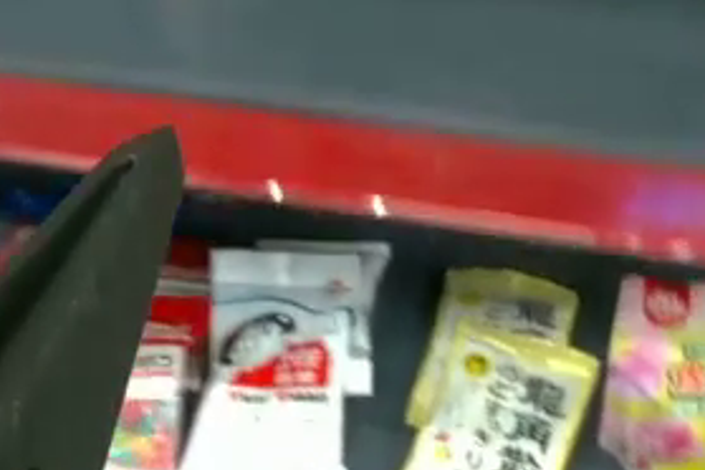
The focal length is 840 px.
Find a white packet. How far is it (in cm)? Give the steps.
Position in the image: (269, 425)
Endpoints: (209, 365), (340, 376)
Size in pixels = √((340 − 209)² + (376 − 365)²) = 131 px
Physical size ≈ 11.7 cm
Distance = focal length × physical size ÷ size in pixels = 840 × 11.7 ÷ 131 = 75.0 cm
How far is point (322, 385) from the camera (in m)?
0.731
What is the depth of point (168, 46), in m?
0.432
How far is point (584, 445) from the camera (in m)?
0.731
